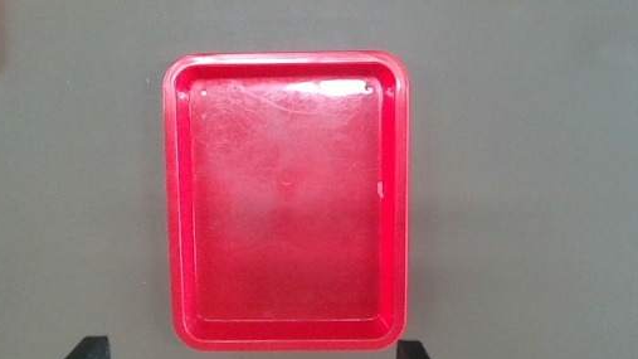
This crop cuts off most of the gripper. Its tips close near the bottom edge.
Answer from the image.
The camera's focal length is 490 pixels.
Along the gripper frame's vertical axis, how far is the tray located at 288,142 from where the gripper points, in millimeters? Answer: Go 48 millimeters up.
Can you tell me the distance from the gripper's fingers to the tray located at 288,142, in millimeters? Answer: Close to 407 millimeters.
